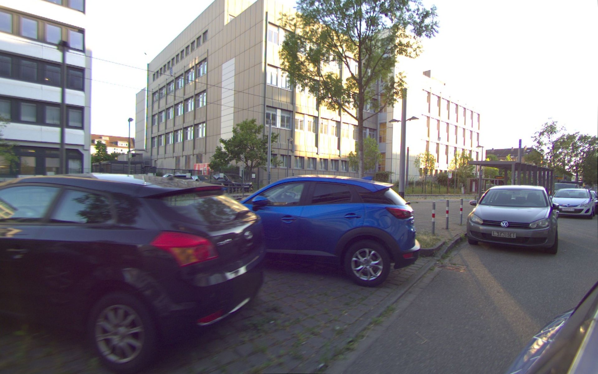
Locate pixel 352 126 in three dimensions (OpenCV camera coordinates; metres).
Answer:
(8.92, -8.48, 47.68)

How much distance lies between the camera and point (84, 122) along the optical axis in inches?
1039

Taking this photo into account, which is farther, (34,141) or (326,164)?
(326,164)

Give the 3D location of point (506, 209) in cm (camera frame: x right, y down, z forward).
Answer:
(475, 57, 694)

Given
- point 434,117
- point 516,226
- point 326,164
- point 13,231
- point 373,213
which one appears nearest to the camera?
point 13,231

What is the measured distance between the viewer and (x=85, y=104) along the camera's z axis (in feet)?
86.5

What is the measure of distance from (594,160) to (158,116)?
6838 cm

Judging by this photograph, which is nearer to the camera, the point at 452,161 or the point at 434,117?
the point at 452,161

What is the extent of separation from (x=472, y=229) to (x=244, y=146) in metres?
25.0

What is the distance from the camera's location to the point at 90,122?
2673cm

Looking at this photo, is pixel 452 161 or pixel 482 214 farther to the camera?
pixel 452 161

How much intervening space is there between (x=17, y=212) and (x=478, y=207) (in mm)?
8635

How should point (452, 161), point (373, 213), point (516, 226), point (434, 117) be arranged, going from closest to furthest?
1. point (373, 213)
2. point (516, 226)
3. point (452, 161)
4. point (434, 117)

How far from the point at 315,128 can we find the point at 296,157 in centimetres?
495

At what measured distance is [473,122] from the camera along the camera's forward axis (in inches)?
2945

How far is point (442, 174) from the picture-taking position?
61.8 metres

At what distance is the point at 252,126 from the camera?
29130 millimetres

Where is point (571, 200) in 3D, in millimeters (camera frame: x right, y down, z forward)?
(13598, 805, 15235)

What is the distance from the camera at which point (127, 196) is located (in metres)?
2.52

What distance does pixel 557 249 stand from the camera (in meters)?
6.72

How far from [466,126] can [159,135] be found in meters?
68.5

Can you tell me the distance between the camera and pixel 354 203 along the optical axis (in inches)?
180

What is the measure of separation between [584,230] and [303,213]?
10.9 metres
